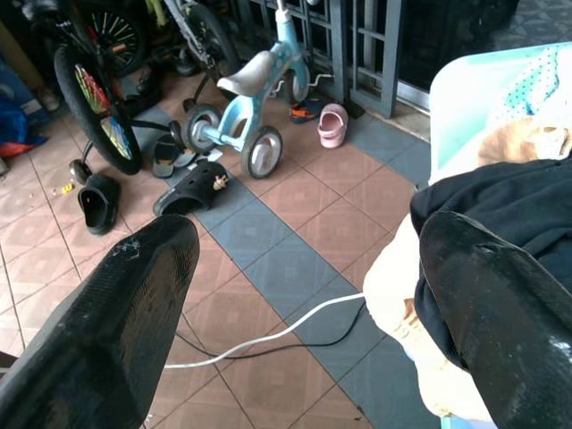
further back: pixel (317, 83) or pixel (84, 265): pixel (317, 83)
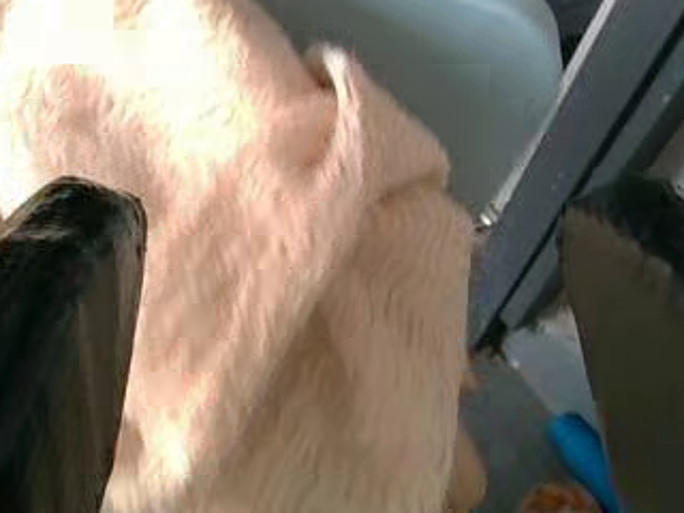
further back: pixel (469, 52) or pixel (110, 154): pixel (469, 52)
